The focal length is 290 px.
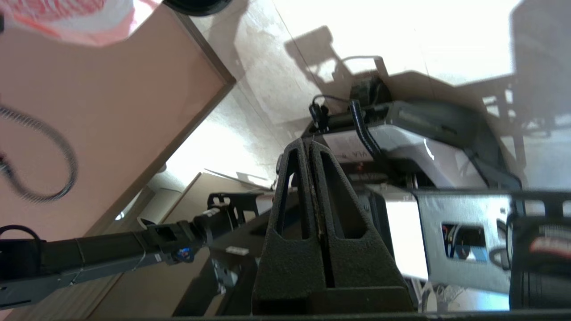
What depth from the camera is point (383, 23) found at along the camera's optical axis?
676mm

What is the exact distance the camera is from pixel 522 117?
68.7 cm

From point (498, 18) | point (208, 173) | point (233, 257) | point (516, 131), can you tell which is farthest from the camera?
point (208, 173)

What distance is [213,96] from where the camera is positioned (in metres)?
0.977

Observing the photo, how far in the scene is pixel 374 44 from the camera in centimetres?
72.2

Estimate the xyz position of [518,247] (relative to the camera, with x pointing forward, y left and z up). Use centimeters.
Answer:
(33.5, -27.3, -10.1)

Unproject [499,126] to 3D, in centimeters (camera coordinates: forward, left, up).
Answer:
(72.9, -54.5, 8.7)

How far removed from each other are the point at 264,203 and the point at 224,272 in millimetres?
284

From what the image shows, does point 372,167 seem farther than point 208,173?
No

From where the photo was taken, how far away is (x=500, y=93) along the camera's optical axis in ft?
2.200

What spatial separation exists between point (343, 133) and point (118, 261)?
1.712 ft

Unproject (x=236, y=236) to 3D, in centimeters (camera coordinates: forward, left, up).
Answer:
(44.6, 7.6, -11.8)

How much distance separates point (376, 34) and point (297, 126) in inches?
17.27

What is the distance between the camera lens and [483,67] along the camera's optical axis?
0.646 meters

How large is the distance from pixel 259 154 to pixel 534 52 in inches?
38.32

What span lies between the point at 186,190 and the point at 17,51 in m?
1.058

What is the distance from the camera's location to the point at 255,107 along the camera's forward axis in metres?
1.090

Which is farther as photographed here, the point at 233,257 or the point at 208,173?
the point at 208,173

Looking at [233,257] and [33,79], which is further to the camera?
[33,79]

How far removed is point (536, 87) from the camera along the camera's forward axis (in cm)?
62.7

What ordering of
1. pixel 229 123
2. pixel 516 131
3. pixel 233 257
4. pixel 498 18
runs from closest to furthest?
pixel 233 257 < pixel 498 18 < pixel 516 131 < pixel 229 123

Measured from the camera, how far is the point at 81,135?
2.270 feet

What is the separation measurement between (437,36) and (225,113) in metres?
0.818
